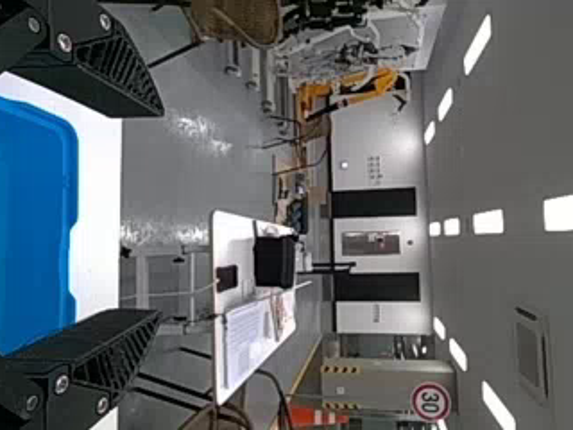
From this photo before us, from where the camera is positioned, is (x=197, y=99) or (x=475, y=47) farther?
(x=475, y=47)

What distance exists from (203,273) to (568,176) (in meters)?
2.820

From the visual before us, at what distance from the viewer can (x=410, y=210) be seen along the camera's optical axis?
868.0cm

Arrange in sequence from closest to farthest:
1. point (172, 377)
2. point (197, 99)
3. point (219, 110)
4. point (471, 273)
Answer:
1. point (172, 377)
2. point (197, 99)
3. point (219, 110)
4. point (471, 273)

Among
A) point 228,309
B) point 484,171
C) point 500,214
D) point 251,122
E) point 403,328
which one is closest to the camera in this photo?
point 228,309

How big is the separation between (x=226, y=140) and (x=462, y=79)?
418.4cm

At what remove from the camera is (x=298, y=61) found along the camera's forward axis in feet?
14.927

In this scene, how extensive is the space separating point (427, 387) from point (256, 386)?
2212mm

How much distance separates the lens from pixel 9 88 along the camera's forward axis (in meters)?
0.491

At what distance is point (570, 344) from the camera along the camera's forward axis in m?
2.983

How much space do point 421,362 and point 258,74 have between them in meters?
6.301

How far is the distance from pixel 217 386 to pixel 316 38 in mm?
3950

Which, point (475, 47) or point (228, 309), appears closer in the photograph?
point (228, 309)

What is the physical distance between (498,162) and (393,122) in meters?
4.572

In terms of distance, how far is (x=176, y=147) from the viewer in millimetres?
2481

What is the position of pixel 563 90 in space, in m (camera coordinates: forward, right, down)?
(2.920, 2.160, -0.973)

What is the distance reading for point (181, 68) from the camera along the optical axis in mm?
2617

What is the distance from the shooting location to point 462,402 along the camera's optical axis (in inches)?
253.19

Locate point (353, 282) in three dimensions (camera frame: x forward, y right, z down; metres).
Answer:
(8.982, 1.568, 1.565)

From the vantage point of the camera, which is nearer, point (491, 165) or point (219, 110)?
point (219, 110)

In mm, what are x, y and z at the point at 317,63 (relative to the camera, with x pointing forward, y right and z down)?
(4349, 357, -1710)

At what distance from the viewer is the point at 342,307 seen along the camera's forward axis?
9015 mm

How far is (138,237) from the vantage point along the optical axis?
203.7cm
